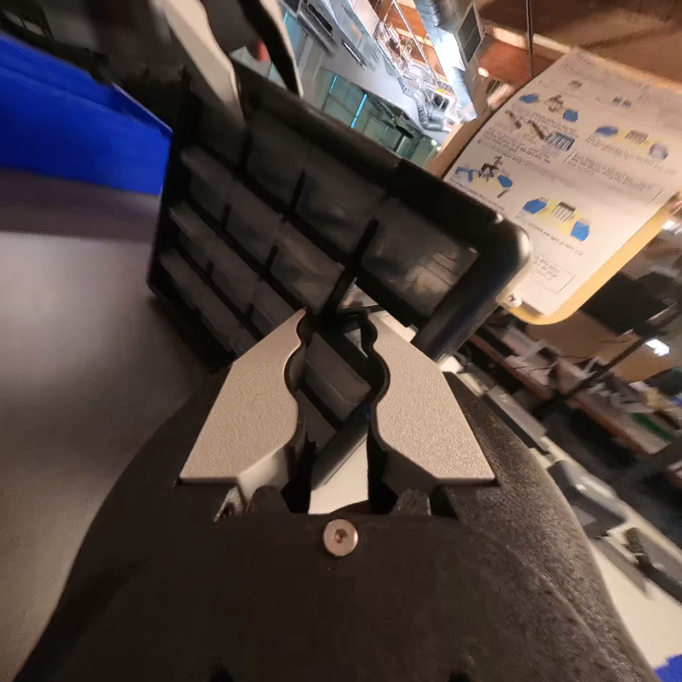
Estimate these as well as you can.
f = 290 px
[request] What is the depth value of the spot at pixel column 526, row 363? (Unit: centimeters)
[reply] The depth is 163.1 centimeters.
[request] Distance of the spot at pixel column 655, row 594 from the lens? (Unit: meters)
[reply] Approximately 0.336 meters.
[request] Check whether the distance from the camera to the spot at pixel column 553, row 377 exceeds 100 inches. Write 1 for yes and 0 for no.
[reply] 0
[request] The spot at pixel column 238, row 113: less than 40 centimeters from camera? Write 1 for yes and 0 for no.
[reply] 1
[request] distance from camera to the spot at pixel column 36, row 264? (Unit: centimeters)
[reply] The spot at pixel column 36, row 264 sits about 25.9 centimeters away.
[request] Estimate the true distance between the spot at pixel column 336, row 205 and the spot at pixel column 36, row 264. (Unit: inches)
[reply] I get 11.4 inches.
